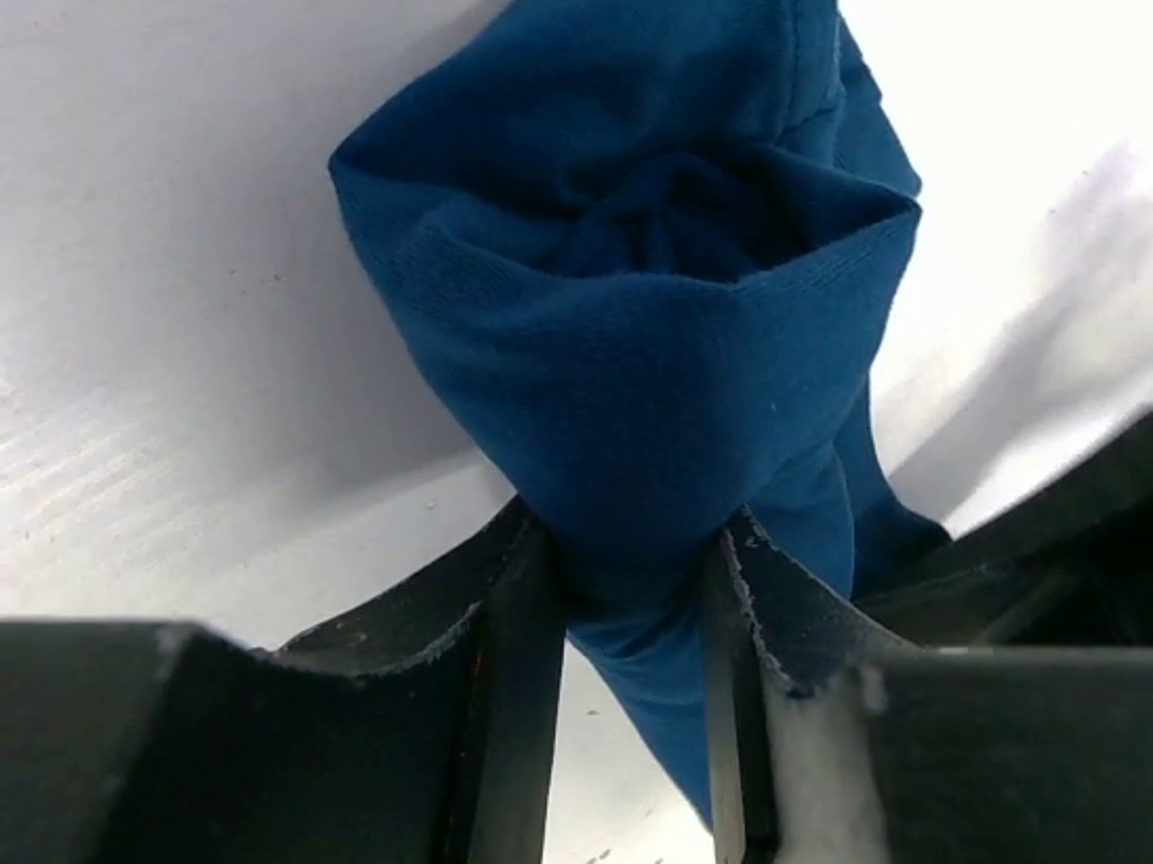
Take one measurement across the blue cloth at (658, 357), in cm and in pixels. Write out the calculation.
Actual size ~ 7.8 cm
Edges: (488, 454), (918, 211)
Apparent size = sqrt((918 - 488)**2 + (454 - 211)**2) = 494 px
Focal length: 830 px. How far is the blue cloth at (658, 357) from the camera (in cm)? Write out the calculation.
Depth = focal length * actual size / apparent size = 830 * 7.8 / 494 = 13.1 cm
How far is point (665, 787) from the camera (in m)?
0.274
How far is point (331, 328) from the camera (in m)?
0.125
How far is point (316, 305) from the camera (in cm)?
12.2
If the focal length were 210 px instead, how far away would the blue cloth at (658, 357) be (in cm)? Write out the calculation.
Depth = focal length * actual size / apparent size = 210 * 7.8 / 494 = 3.3 cm
